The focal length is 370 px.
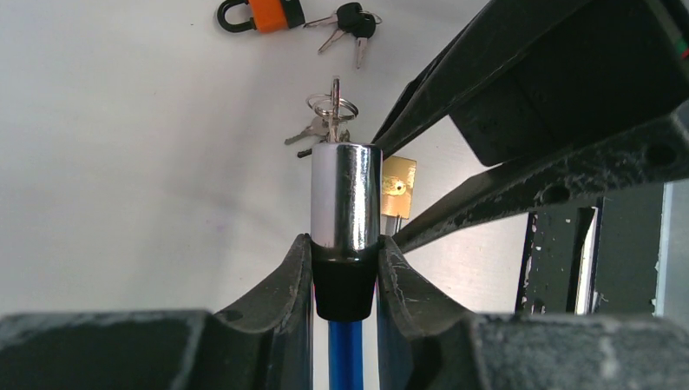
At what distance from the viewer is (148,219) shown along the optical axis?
304 millimetres

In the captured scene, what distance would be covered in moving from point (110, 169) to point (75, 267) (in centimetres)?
8.1

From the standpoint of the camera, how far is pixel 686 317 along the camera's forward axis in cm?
32.0

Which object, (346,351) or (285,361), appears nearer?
(285,361)

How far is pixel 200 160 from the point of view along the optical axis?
315 millimetres

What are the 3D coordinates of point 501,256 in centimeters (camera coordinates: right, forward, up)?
(13.7, 32.0, -5.4)

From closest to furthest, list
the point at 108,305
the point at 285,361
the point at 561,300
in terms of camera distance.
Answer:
the point at 285,361
the point at 108,305
the point at 561,300

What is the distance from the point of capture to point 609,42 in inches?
4.48

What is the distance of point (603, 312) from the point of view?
0.315 metres

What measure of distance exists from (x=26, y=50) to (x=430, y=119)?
1.190 ft

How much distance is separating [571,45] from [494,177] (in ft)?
0.176

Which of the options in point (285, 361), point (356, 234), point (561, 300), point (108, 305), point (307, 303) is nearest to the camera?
point (285, 361)

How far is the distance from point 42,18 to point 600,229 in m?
0.523

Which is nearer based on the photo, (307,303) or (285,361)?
(285,361)

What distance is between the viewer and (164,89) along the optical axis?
32.3cm

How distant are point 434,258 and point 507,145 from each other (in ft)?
0.544

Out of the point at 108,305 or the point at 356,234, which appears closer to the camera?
the point at 356,234

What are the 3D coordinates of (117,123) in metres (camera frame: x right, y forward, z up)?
(-0.190, 0.315, 0.060)

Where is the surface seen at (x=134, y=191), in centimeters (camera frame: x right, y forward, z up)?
(-17.1, 30.7, 0.3)

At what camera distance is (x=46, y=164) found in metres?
0.306

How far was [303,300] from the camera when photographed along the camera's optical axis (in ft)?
0.287

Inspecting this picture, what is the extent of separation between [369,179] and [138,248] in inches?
9.98

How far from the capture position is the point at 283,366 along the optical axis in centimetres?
6.4
